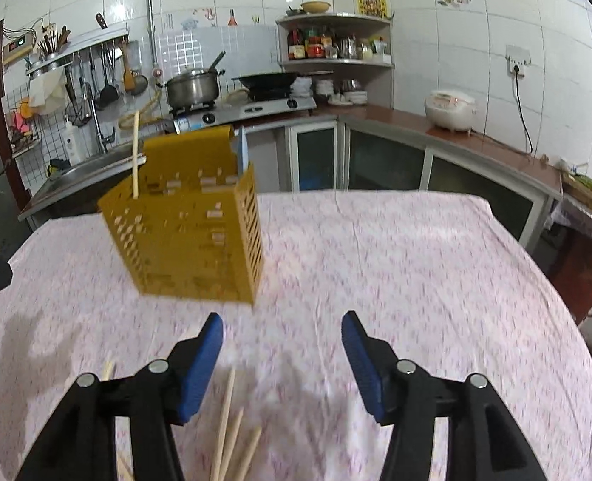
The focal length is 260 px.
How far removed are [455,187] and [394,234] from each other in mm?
773

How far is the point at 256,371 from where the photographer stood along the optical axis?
0.672ft

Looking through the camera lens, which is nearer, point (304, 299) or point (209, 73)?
point (304, 299)

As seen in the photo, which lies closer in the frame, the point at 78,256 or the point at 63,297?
the point at 63,297

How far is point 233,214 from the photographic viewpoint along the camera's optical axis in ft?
0.685

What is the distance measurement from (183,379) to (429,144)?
1090 mm

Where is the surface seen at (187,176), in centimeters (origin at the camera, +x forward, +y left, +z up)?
(26.8, 12.0, 7.2)

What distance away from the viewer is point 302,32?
4.346ft

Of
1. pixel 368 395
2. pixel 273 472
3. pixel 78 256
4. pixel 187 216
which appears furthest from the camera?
pixel 78 256

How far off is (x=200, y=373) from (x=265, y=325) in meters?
0.176

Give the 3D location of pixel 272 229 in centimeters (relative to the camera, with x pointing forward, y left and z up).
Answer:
(37.4, 3.4, 1.6)

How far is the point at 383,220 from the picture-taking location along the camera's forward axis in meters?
0.384

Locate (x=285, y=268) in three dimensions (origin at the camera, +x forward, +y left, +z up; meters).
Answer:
(0.312, 0.012, -0.033)

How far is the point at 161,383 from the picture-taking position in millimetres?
61

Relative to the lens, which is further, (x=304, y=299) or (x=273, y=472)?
(x=304, y=299)

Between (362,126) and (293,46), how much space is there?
0.828 meters

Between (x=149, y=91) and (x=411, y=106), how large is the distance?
1.559 metres

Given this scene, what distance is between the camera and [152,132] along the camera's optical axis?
1.226m

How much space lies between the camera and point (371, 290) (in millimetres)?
277

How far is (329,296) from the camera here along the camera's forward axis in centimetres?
27.4

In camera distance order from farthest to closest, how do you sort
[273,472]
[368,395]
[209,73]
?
[209,73]
[273,472]
[368,395]

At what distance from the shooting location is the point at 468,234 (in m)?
0.355

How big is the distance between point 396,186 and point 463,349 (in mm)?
1094
